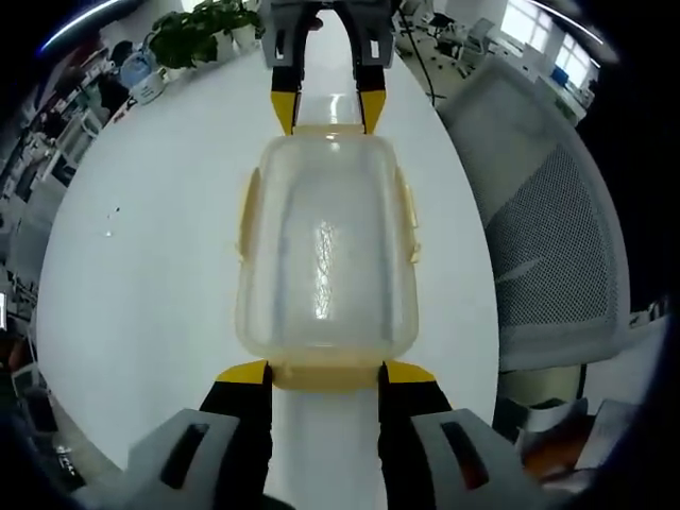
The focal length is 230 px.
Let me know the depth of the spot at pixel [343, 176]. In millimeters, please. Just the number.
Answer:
172
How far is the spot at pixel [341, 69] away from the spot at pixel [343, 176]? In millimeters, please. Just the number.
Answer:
406
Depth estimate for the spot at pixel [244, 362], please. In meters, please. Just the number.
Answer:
0.192
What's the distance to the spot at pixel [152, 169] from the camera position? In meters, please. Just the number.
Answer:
0.286
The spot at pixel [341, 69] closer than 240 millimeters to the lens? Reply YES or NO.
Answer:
NO
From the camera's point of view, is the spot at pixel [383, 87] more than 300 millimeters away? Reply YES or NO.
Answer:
NO
